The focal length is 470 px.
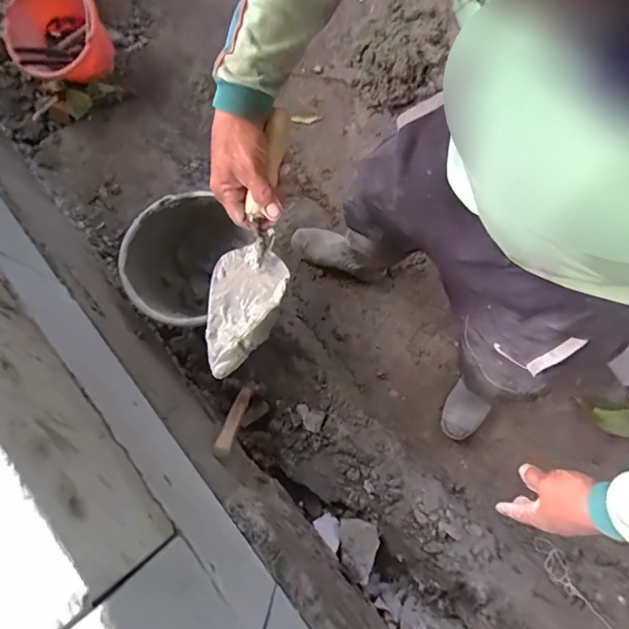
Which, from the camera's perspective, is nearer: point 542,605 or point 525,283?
point 525,283

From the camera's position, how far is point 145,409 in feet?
2.452

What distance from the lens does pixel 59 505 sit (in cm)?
37.5

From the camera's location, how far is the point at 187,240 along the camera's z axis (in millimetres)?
1067

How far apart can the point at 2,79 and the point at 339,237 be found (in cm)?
103.3

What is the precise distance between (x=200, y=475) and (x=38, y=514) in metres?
0.447

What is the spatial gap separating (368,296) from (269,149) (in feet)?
2.666

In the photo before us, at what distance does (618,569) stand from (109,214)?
1.577 metres

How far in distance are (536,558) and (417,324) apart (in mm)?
655

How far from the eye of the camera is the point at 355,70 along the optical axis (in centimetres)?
138.1

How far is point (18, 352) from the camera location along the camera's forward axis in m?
0.491

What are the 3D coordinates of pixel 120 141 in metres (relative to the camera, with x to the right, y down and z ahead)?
(-0.516, -0.460, 1.246)

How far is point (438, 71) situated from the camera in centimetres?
131.1

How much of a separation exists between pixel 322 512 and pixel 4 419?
866mm

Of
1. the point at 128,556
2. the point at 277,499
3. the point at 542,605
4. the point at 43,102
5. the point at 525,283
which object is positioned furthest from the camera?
the point at 43,102

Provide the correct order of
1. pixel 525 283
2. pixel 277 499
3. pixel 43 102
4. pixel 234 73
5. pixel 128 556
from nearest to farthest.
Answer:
pixel 128 556, pixel 234 73, pixel 525 283, pixel 277 499, pixel 43 102

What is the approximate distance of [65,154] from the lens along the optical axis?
4.228 feet

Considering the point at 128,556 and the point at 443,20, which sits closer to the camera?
the point at 128,556

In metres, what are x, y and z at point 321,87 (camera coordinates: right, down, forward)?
(0.020, -0.674, 1.393)

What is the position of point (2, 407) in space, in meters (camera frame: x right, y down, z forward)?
(-0.265, 0.079, 0.399)

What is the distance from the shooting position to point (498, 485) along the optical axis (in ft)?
3.904

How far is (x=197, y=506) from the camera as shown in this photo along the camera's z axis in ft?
2.437

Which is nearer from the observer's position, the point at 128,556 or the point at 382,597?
the point at 128,556
